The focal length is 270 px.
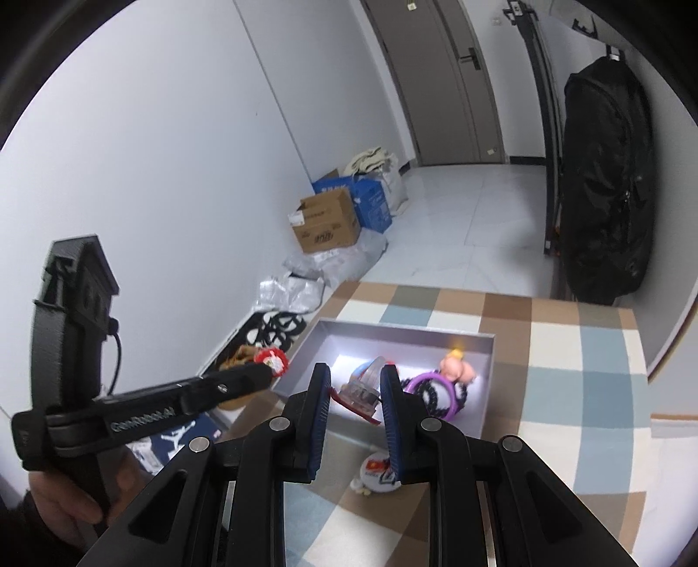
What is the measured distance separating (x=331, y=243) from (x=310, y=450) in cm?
115.0

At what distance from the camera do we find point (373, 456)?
0.695 ft

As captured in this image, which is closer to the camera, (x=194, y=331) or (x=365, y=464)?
(x=365, y=464)

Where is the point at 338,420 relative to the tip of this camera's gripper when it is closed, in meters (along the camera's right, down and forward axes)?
(-0.016, 0.059, 0.075)

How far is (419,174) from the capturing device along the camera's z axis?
2116mm

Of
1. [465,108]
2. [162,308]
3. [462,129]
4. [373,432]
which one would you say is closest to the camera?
[373,432]

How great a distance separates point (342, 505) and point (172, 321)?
929 mm

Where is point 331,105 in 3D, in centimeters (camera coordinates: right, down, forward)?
(-15.4, -122.4, 133.1)

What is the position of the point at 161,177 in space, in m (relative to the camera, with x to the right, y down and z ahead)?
(-0.689, -0.444, 0.688)

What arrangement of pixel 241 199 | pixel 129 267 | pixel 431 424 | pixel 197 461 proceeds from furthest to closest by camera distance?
1. pixel 241 199
2. pixel 129 267
3. pixel 431 424
4. pixel 197 461

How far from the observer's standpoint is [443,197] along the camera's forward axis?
160.3 centimetres

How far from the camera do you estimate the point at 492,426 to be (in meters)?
0.20

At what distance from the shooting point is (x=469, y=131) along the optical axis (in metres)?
1.81

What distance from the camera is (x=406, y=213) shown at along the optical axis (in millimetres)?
1553

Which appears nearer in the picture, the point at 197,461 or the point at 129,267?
the point at 197,461

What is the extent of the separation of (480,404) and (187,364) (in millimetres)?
1036

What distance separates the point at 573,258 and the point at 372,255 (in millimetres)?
899

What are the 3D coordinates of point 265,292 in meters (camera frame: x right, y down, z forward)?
(-0.383, -0.044, 1.099)

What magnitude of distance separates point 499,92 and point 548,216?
154.4 centimetres

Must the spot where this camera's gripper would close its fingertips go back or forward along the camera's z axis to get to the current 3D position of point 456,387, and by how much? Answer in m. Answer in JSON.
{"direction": "forward", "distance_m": 0.083}

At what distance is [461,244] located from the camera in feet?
3.80

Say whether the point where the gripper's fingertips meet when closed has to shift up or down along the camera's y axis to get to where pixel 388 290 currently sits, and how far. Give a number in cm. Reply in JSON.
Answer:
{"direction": "up", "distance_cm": 5.5}

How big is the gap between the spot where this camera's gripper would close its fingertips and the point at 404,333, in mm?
126

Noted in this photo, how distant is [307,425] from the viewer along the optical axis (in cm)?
7.7

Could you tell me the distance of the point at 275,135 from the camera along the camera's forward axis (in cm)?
106.3

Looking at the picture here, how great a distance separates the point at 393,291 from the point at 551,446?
0.29m

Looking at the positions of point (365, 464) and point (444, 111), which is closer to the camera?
point (365, 464)
